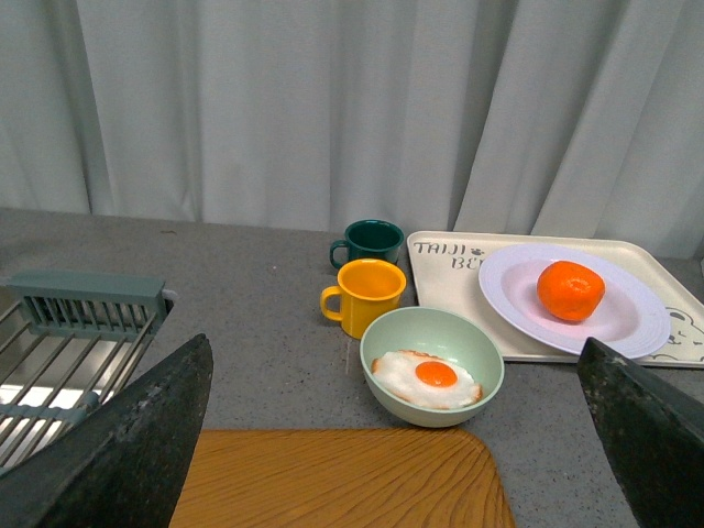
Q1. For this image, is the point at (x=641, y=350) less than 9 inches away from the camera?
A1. No.

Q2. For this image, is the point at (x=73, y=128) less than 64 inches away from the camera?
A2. Yes.

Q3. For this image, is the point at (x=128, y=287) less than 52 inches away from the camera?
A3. Yes.

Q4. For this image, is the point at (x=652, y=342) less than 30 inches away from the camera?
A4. Yes.

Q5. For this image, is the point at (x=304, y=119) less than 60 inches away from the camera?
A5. Yes.

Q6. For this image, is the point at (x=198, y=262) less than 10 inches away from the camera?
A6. No.

